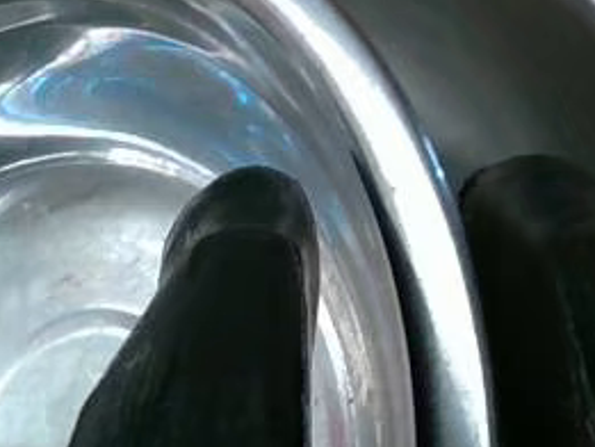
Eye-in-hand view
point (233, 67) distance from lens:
119 mm
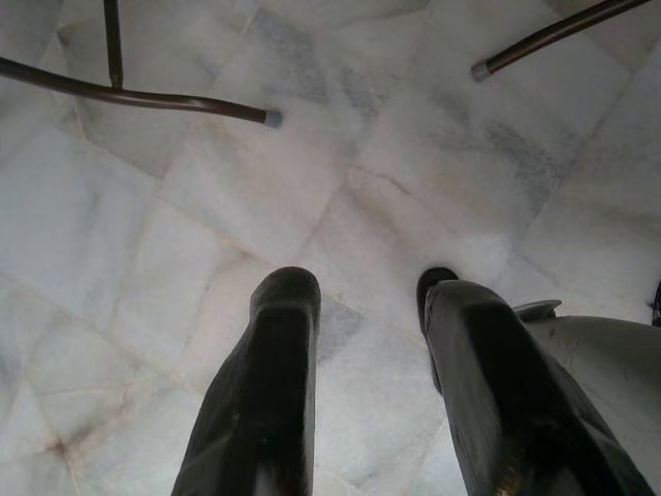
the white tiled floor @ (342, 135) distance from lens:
646 mm
